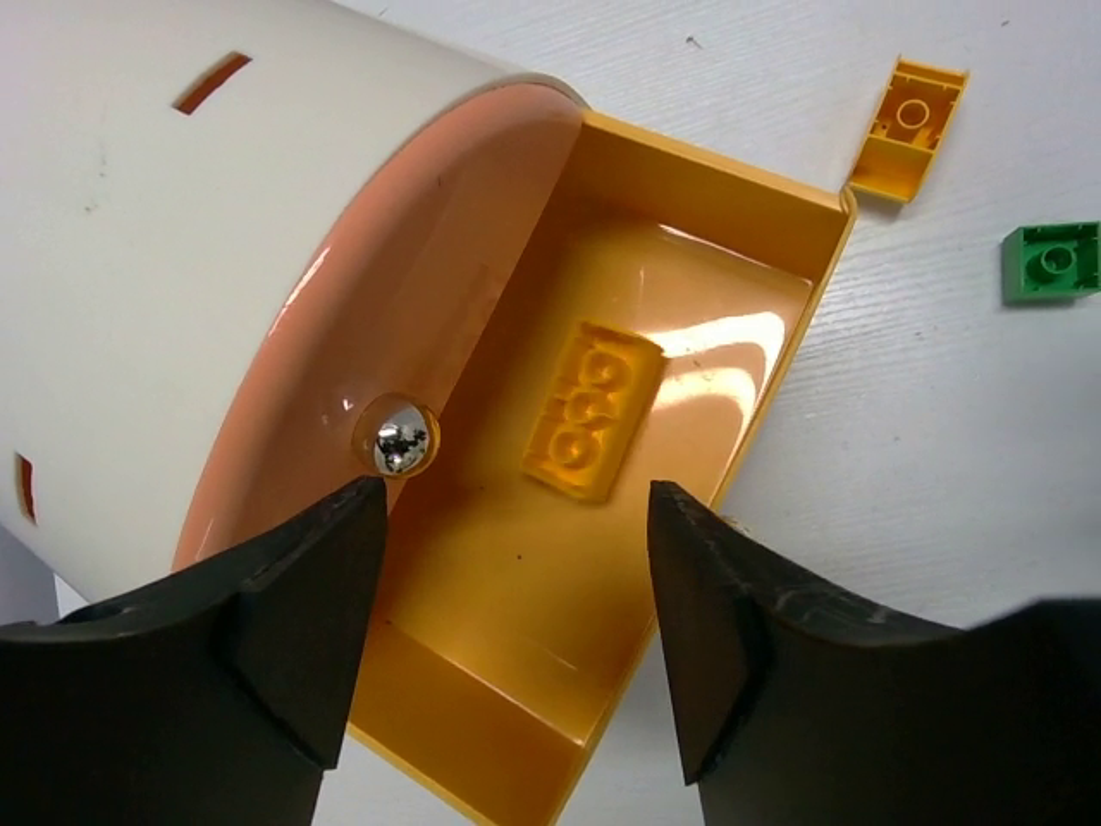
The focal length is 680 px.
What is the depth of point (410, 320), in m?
0.175
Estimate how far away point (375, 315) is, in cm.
16.1
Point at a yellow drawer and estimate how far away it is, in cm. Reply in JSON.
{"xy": [719, 164], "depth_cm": 19.8}
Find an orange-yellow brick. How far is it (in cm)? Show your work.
Location: (590, 410)
Endpoints: (556, 489), (629, 332)
Size in the image = √((629 - 556)² + (489 - 332)²) = 173 px
Real size ≈ 6.7 cm
Distance from the camera = focal length · real size / size in the image = 680 · 6.7 / 173 = 26.3 cm
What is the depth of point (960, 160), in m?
0.333
